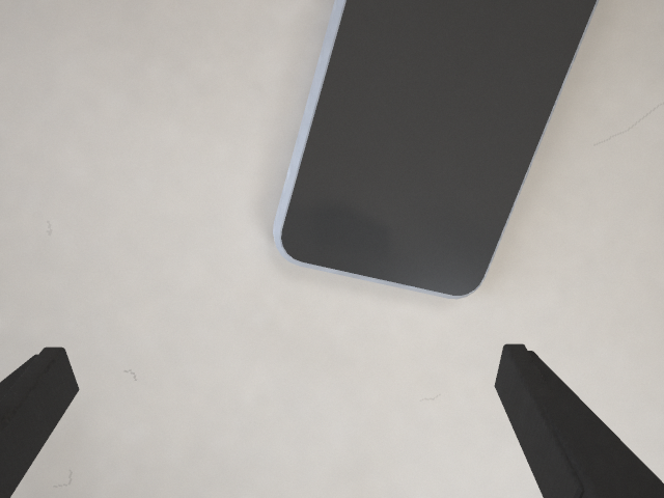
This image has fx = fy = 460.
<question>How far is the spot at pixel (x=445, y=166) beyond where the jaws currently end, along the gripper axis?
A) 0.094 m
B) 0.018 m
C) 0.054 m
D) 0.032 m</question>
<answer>C)</answer>
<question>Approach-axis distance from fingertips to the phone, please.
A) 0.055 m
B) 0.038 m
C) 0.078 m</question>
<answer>A)</answer>
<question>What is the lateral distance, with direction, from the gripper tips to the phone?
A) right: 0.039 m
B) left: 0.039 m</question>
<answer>A)</answer>
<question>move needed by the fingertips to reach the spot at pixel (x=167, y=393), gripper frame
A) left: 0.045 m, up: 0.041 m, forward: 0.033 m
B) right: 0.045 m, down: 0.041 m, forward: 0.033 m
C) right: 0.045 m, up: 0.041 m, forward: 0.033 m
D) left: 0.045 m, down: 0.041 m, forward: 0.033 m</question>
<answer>D)</answer>
